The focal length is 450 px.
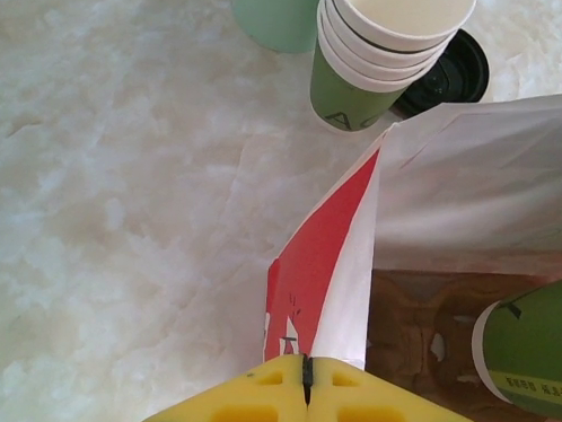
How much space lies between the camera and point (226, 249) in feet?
1.169

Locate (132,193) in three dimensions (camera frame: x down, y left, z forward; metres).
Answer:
(-0.014, 0.118, 0.362)

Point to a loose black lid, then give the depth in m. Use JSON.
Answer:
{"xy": [454, 69], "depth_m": 0.398}

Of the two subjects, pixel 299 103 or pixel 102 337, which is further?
pixel 299 103

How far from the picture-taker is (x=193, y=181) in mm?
369

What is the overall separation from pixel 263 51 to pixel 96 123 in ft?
0.519

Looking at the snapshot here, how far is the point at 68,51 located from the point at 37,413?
28.8cm

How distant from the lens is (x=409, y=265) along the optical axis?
30.8cm

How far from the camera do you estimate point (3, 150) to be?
361 mm

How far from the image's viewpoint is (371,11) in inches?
11.66

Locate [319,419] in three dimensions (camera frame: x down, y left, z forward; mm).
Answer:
(31, -6, 66)

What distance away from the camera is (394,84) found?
28.8 cm

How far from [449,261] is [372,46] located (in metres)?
0.147

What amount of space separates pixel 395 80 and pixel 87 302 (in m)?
0.272

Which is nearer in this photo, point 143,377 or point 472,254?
point 472,254

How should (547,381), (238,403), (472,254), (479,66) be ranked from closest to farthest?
(238,403) < (547,381) < (472,254) < (479,66)

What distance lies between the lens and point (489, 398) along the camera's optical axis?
0.281m

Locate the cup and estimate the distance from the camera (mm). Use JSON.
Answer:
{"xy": [544, 362], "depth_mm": 182}

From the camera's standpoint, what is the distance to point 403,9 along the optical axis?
297 mm
